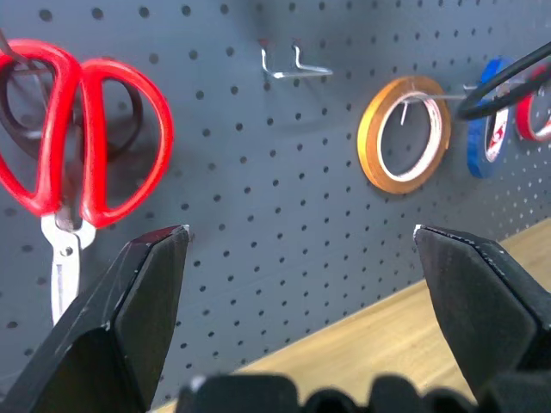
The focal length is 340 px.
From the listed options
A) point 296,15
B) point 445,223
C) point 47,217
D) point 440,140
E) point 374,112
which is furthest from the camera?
point 445,223

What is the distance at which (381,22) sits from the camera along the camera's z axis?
0.858 feet

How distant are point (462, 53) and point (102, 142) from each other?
315 millimetres

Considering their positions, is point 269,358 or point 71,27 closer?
point 71,27

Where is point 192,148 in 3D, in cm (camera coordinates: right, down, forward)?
(-5.5, -4.0, 22.8)

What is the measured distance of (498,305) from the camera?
0.229 feet

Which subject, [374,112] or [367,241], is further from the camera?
[367,241]

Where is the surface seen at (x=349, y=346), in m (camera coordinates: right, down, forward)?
(0.073, 0.138, 0.337)

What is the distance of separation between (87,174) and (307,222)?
7.16 inches

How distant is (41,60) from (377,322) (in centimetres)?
35.6

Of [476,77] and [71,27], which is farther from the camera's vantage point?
[476,77]

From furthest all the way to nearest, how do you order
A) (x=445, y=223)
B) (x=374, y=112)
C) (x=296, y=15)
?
(x=445, y=223), (x=374, y=112), (x=296, y=15)

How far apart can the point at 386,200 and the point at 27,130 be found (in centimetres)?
28.7

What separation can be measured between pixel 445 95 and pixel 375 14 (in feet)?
0.334

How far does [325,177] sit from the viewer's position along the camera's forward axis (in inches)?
11.31

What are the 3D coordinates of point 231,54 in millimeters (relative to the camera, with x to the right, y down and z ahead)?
(-28, -99, 218)

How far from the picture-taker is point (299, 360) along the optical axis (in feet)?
1.073

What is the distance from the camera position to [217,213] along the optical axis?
10.00 inches

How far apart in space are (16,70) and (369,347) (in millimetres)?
345

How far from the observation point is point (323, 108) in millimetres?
263

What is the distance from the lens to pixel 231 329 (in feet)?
0.990

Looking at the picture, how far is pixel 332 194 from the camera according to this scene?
29.8 cm

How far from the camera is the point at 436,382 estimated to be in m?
0.296
